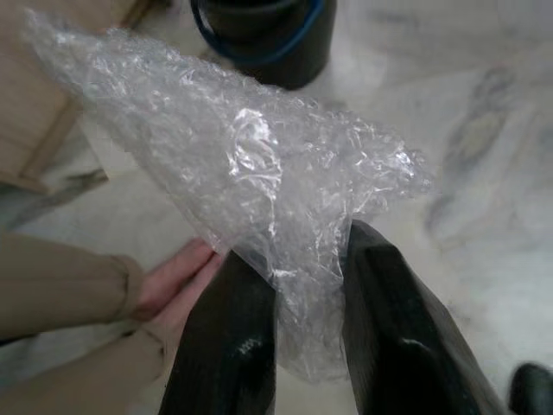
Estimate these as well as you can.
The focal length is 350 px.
**Answer this for the image: point x=145, y=219 closer to the camera than point x=153, y=309?**
No

**Report the depth value at point x=180, y=266. (Unit: millimeters) Number only.**
707

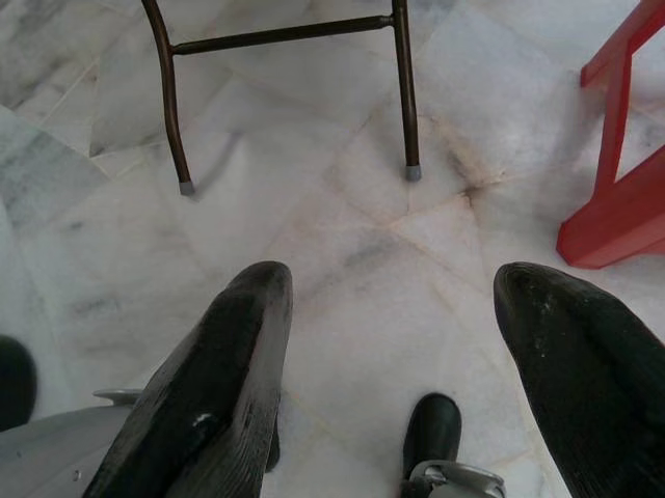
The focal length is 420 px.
**Report the depth value at point x=170, y=217. (Unit: millimeters) Number only.**
775

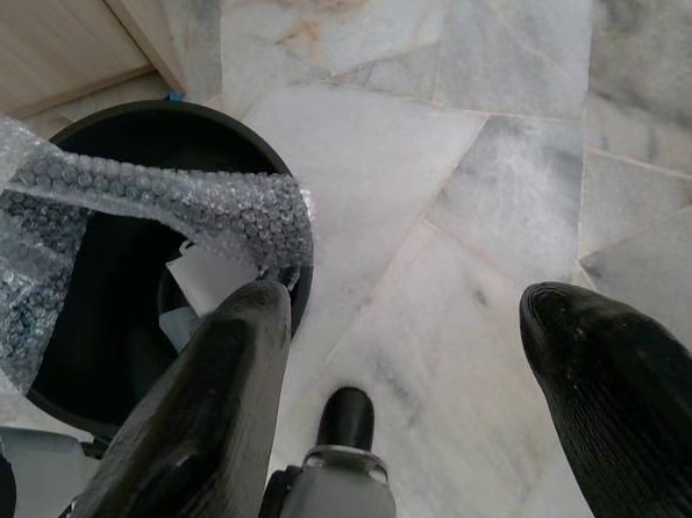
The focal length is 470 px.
**Report the depth value at point x=347, y=351. (Unit: millimeters) Number only.**
646

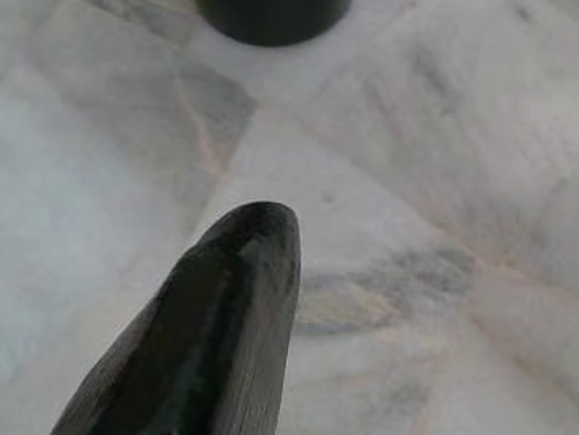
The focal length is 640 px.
**Report the depth value at point x=125, y=279. (Unit: millimeters) Number only.**
772

